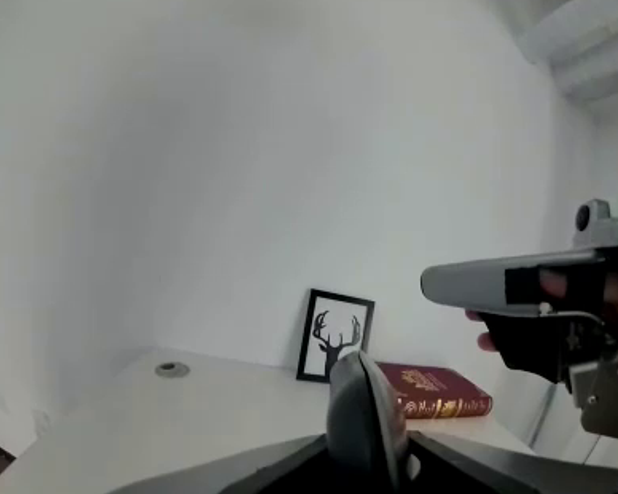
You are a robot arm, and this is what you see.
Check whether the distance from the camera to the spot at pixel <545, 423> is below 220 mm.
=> no
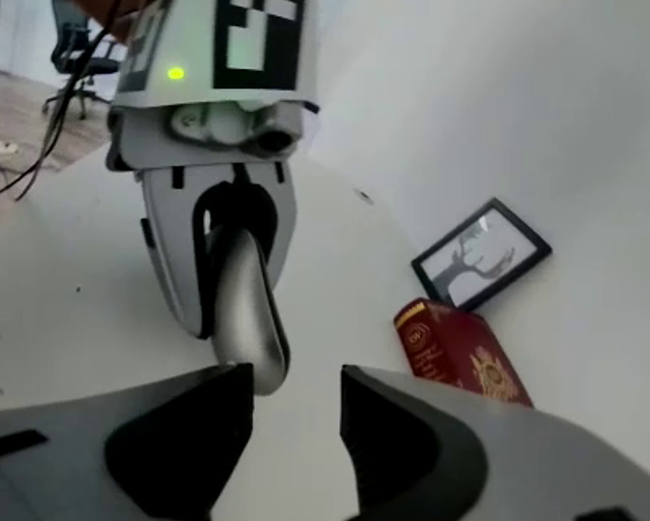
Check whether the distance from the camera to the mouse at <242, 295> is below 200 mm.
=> yes
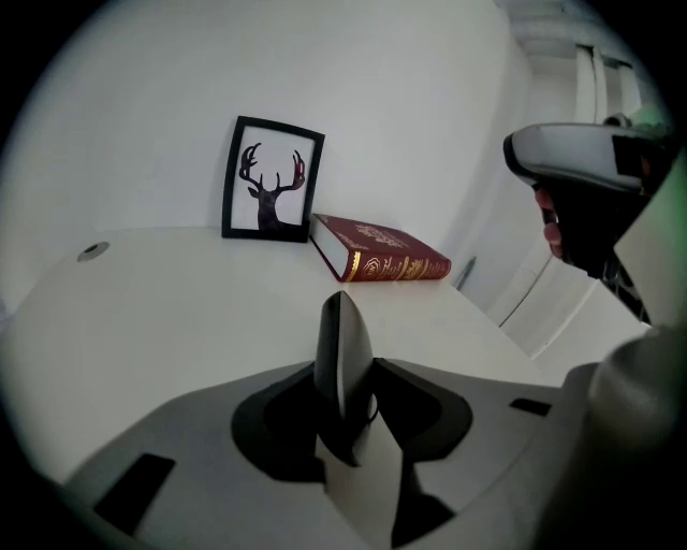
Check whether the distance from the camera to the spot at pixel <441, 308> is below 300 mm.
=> yes
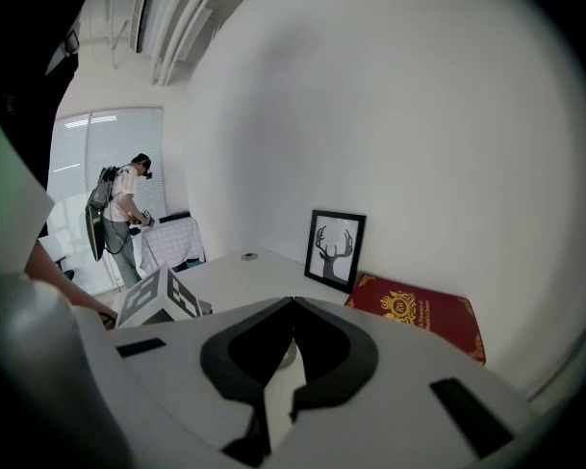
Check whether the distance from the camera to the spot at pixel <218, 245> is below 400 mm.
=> no
